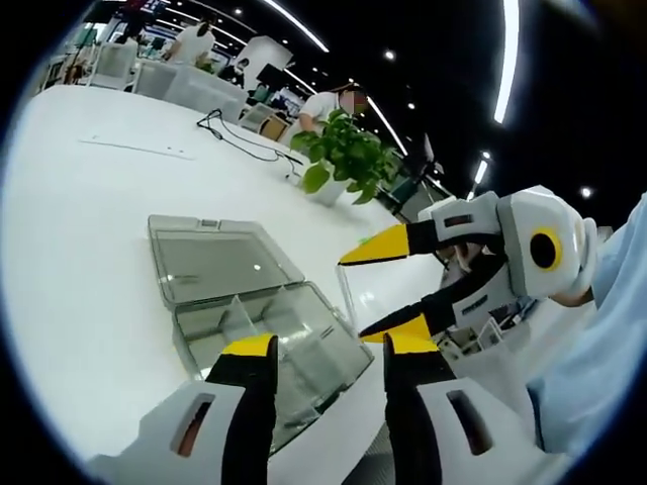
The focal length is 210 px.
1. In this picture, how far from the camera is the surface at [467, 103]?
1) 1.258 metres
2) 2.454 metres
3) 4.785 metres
2
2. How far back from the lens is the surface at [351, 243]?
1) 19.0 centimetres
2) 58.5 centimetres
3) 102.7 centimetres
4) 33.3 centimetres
2
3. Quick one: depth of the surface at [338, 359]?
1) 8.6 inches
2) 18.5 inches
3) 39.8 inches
1
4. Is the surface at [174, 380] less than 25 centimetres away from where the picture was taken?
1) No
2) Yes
2
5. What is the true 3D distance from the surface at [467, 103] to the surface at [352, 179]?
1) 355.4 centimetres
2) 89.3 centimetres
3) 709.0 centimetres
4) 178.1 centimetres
1
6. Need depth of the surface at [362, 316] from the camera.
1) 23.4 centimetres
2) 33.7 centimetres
2
